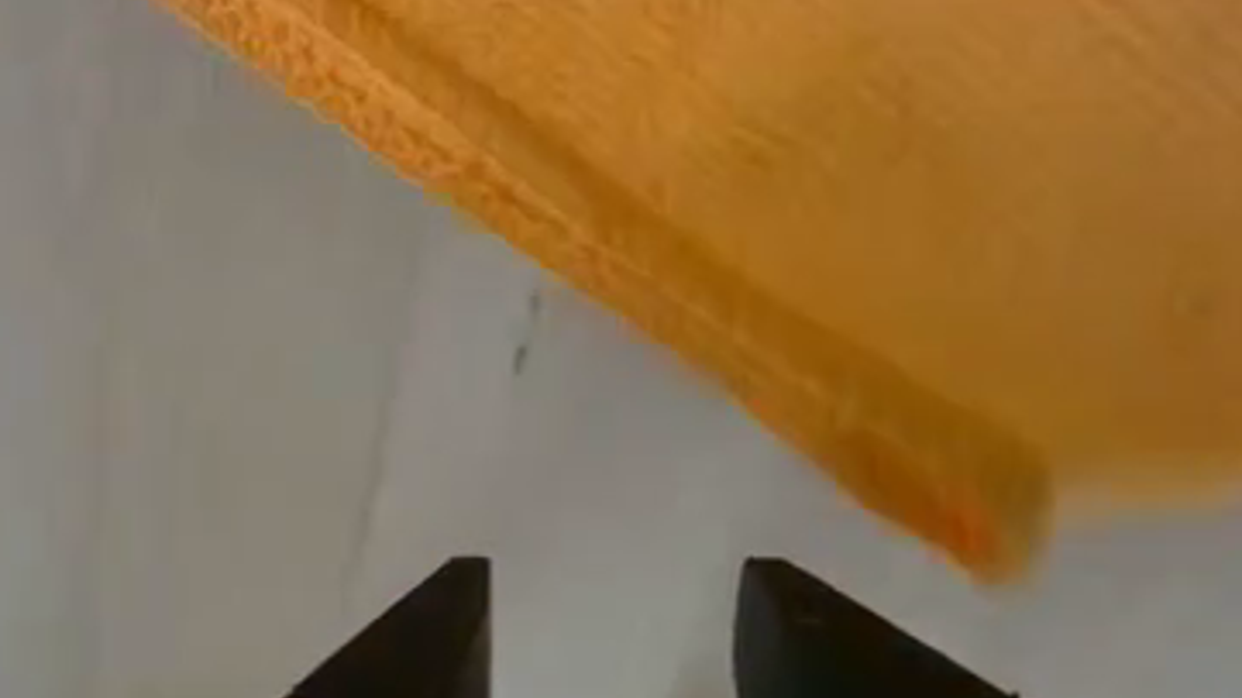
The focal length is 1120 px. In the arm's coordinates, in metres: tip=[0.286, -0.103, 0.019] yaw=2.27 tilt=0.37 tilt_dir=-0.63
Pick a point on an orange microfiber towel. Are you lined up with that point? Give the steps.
Orange microfiber towel: pixel (1037, 108)
Where the gripper would land: (680, 496)
Error right in the picture ≈ 0.031 m
Error up in the picture ≈ 0.047 m
Picture right, in the arm's axes = (cos(yaw), sin(yaw)) = (cos(2.27), sin(2.27)) = (-0.644, 0.765)
Picture up, in the arm's axes = (-sin(yaw), cos(yaw)) = (-0.765, -0.644)
Move = error right * picture right + error up * picture up = 0.031 * (-0.644, 0.765) + 0.047 * (-0.765, -0.644) = (-0.056, -0.007) m
Target = tip + move = (0.286, -0.103) + (-0.056, -0.007) = (0.230, -0.110) m
Distance to move = sqrt((-0.056)^2 + (-0.007)^2) = 0.056 m
Lined up (within 0.02 m)? 0.056 >= 0.02, so no
